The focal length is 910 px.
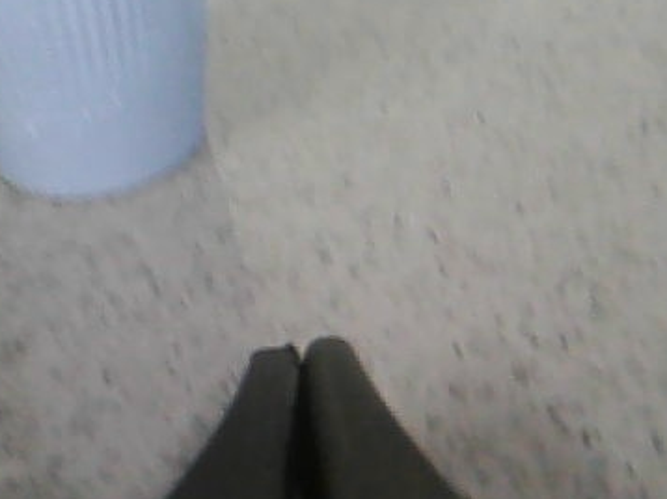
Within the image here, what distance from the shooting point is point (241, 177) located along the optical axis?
0.749 feet

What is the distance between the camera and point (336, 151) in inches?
9.29

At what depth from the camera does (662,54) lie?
0.268m

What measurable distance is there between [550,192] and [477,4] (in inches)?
4.14

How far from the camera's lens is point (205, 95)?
0.852ft

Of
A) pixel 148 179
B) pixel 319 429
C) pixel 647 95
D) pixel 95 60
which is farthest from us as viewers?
pixel 647 95

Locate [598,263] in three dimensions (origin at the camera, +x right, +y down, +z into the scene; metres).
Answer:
(0.057, 0.003, 0.200)

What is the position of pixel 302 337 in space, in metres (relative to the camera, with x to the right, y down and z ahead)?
(-0.006, 0.018, 0.186)

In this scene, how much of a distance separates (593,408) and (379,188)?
0.077 metres

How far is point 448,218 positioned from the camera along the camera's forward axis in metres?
0.213

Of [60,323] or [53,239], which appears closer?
[60,323]

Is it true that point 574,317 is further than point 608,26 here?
No

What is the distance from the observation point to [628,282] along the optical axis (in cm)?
19.5

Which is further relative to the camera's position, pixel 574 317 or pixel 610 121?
pixel 610 121

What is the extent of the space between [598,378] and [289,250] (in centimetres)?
7.1

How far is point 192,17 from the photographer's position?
0.687 feet

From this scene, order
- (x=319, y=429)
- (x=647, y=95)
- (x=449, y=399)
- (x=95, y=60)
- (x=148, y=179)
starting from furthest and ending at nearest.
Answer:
(x=647, y=95) → (x=148, y=179) → (x=95, y=60) → (x=449, y=399) → (x=319, y=429)

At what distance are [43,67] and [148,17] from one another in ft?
0.082

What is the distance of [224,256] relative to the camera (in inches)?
8.09

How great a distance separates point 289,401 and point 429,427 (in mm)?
75

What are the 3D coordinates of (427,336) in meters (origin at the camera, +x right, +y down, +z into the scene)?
(0.019, 0.017, 0.185)

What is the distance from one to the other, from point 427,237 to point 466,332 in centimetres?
3.0

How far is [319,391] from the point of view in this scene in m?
0.099
